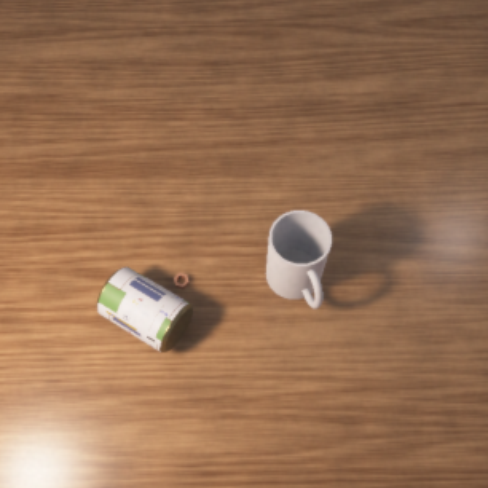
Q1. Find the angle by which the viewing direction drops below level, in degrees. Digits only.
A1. 64

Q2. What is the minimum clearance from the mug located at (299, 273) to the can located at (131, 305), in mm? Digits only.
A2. 114

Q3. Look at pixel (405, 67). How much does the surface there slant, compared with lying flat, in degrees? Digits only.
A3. 0

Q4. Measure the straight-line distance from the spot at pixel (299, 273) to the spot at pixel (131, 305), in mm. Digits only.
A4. 217

